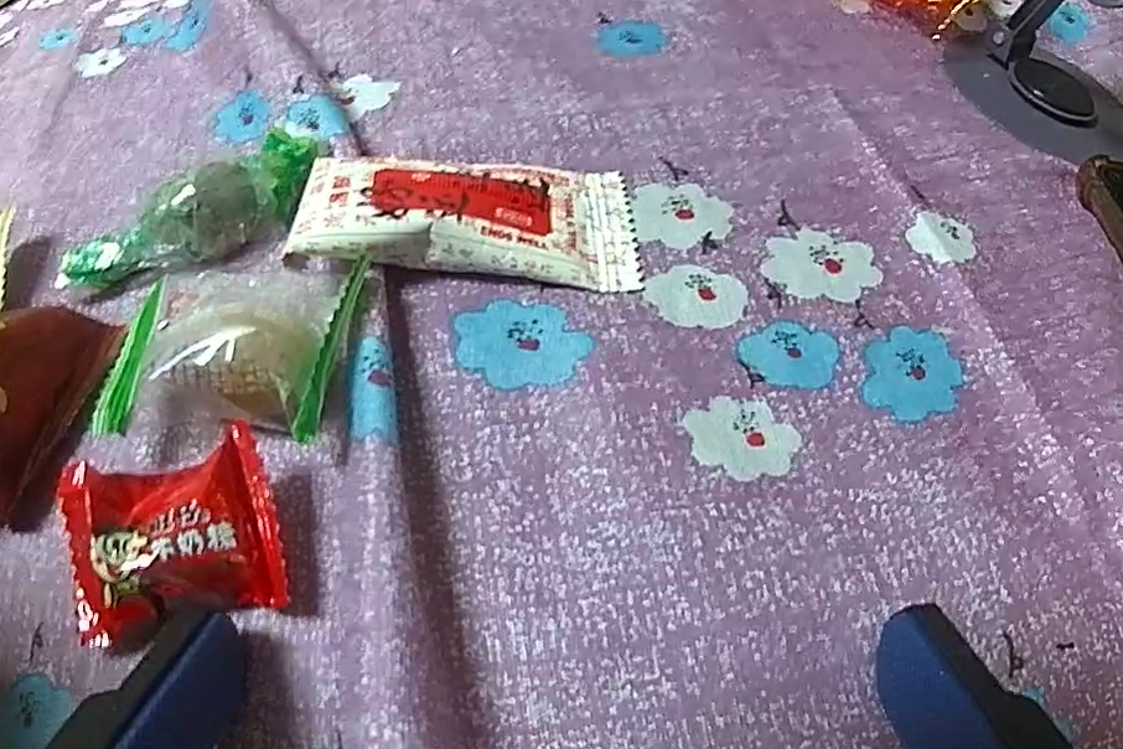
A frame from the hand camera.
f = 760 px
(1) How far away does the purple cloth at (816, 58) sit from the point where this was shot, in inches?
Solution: 8.2 inches
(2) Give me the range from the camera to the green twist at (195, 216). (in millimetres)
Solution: 155 millimetres
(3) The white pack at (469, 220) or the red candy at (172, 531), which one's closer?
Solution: the red candy
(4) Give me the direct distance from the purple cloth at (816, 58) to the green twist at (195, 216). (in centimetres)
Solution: 18.2 centimetres
